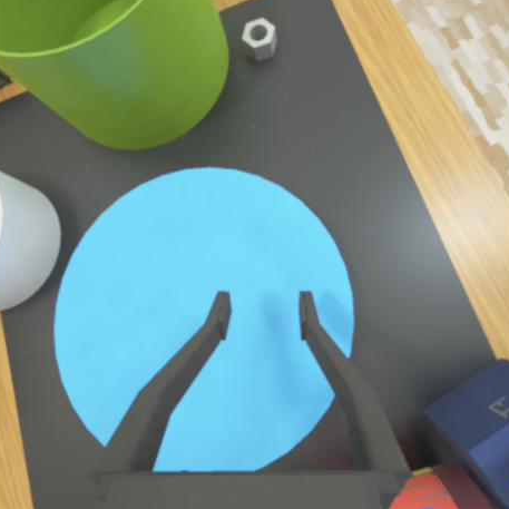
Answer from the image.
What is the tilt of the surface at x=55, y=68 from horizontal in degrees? 90
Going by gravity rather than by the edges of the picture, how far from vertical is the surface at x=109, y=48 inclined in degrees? 0
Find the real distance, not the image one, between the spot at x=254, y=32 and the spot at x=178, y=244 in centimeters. 20
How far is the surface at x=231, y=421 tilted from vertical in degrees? 68
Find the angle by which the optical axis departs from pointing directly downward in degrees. 16
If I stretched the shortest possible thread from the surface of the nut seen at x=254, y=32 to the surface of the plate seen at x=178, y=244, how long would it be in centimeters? 12
